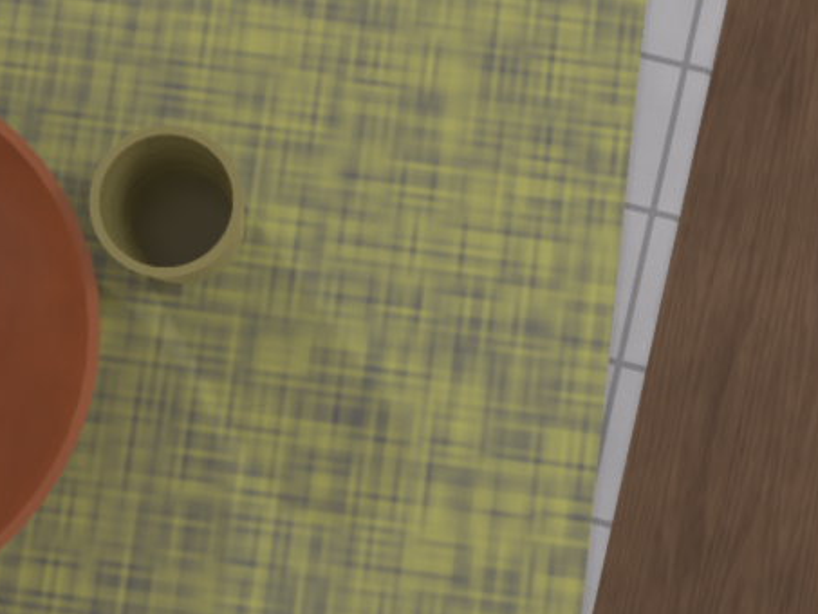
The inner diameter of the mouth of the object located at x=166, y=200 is 4.0cm.
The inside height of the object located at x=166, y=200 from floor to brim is 5.8cm.
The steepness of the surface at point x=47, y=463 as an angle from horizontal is 60 deg.
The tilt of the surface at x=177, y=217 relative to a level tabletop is 0 deg.
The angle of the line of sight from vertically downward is 5 deg.
